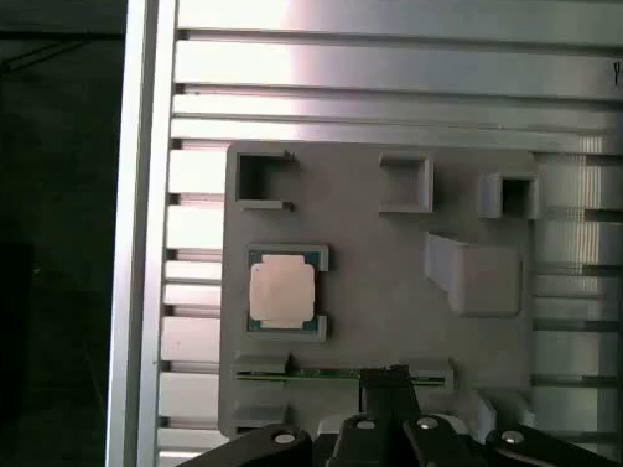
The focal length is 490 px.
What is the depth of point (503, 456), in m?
0.105
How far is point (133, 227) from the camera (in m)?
0.351
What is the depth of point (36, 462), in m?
1.171
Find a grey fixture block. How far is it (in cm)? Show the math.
Pixel: (478, 278)
Opposite edges: (470, 316), (474, 244)
Apparent size = √((474 − 470)² + (316 − 244)²) = 72 px
Actual size ≈ 3.0 cm
Distance = focal length × actual size / apparent size = 490 × 3.0 / 72 = 20.4 cm
